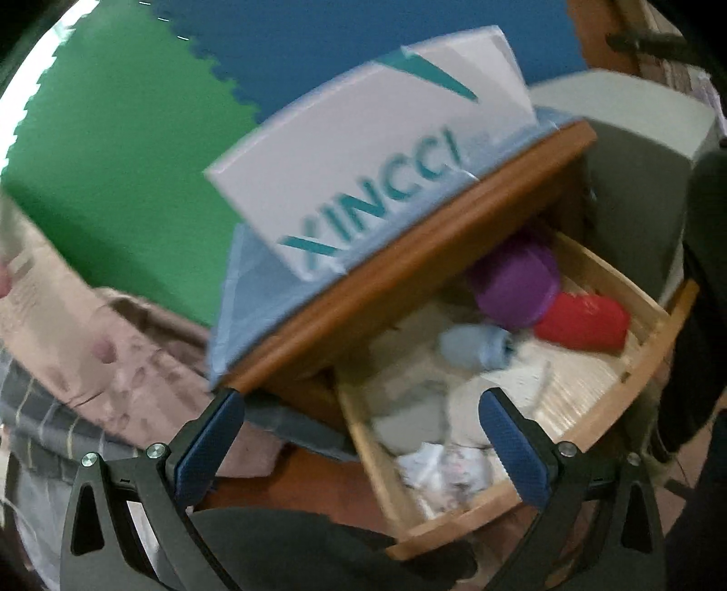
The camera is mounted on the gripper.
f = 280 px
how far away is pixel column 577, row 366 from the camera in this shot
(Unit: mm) 262 millimetres
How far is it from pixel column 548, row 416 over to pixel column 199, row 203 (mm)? 730 millimetres
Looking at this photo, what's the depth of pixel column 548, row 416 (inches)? 9.9 inches
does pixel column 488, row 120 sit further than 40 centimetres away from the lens no
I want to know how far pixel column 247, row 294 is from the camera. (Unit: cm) 27.5 centimetres
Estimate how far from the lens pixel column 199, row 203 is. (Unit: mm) 517 millimetres
